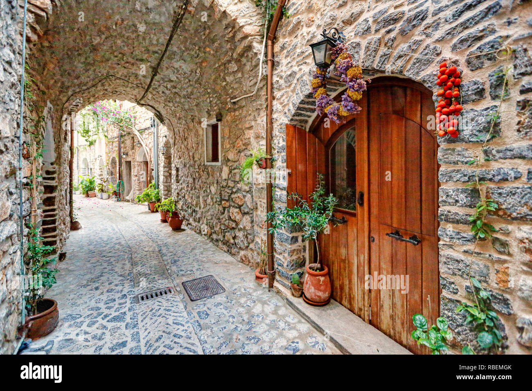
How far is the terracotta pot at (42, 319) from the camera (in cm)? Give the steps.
Edges: (40, 298), (40, 338)
Physical size ≈ 33.8 cm
Size in pixels = 338 - 298 = 40 px
Focal length ≈ 250 px
Distance from the camera = focal length · physical size / size in pixels = 250 · 33.8 / 40 = 211.2 cm
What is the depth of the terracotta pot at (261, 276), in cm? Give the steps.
Edges: (254, 272), (267, 282)
Physical size ≈ 20.4 cm
Size in pixels = √((267 - 254)² + (282 - 272)²) = 16 px
Distance from the camera = focal length · physical size / size in pixels = 250 · 20.4 / 16 = 318.8 cm
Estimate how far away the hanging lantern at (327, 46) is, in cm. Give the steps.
Edges: (336, 28), (314, 64)
Physical size ≈ 33.0 cm
Size in pixels = √((336 - 314)² + (64 - 28)²) = 42 px
Distance from the camera = focal length · physical size / size in pixels = 250 · 33.0 / 42 = 196.4 cm
